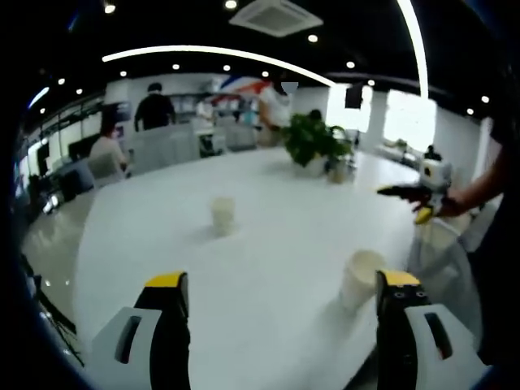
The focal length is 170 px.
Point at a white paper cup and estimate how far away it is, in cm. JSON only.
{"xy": [223, 206], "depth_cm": 40.1}
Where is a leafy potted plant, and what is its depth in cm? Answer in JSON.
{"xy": [311, 144], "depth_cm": 74.1}
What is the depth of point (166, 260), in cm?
32.1
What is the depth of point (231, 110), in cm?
448.4
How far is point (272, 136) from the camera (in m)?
1.563
